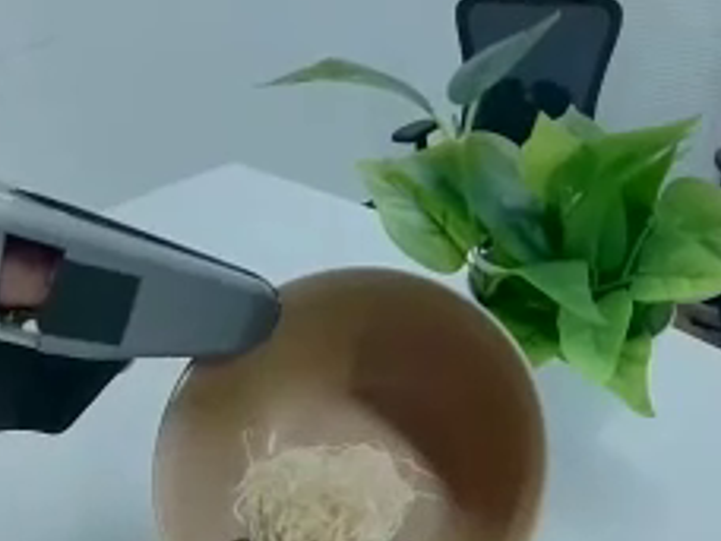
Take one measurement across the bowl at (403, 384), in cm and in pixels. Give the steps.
True size: about 12.5 cm
Edges: (167, 408), (543, 423)
Size in the image = sqrt((543 - 167)^2 + (423 - 408)^2) = 376 px
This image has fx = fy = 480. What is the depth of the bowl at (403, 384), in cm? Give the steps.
Depth = focal length * true size / size in the image = 480 * 12.5 / 376 = 16.0 cm
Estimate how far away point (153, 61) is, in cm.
139.9
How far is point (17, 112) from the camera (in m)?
1.23
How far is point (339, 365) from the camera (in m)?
0.17
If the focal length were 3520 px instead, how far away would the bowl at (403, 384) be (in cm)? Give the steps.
Depth = focal length * true size / size in the image = 3520 * 12.5 / 376 = 117.0 cm
